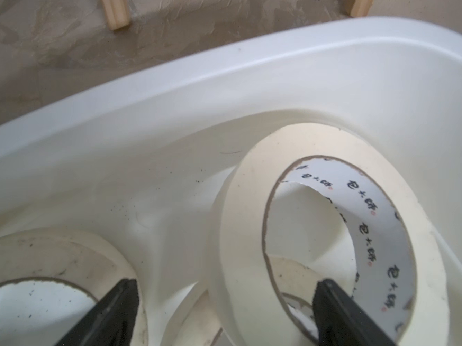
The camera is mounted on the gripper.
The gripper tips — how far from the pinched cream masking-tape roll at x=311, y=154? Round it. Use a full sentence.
Measured from the fingertips, the pinched cream masking-tape roll at x=311, y=154 is 0.07 m away.
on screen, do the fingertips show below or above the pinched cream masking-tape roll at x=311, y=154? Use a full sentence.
The fingertips appear below the pinched cream masking-tape roll at x=311, y=154 in the shot.
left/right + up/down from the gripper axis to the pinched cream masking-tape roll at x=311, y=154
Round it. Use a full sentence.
The in-plane displacement from the gripper axis to the pinched cream masking-tape roll at x=311, y=154 amounts to 0.04 m to the right and 0.04 m up.
